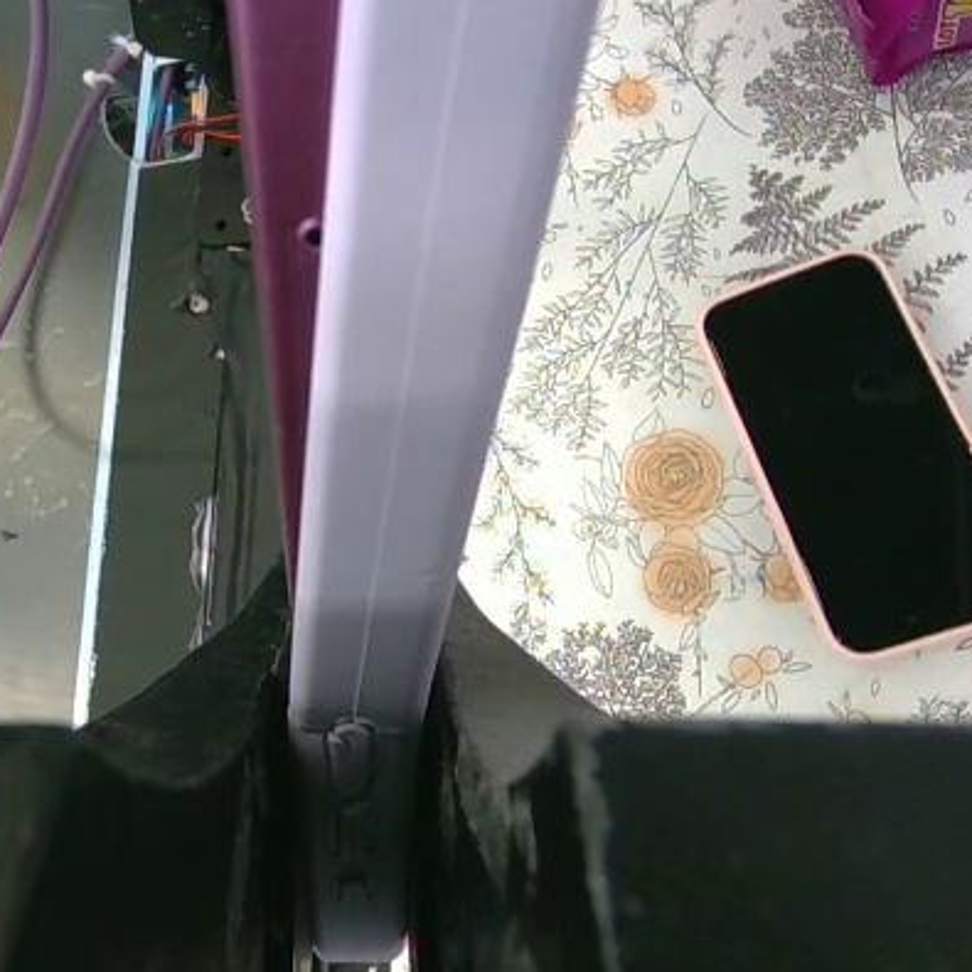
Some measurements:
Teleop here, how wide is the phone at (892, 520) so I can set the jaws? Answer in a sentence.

The width across the phone at (892, 520) works out to 7.4 cm.

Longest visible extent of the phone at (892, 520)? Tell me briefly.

Along its longest axis, the phone at (892, 520) measures 14.7 cm.

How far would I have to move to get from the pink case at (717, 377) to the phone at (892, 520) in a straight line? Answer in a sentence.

The phone at (892, 520) lies at a distance from the pink case at (717, 377) of about 8.2 cm.

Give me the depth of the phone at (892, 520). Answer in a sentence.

In this image, the depth of the phone at (892, 520) is roughly 35.3 cm.

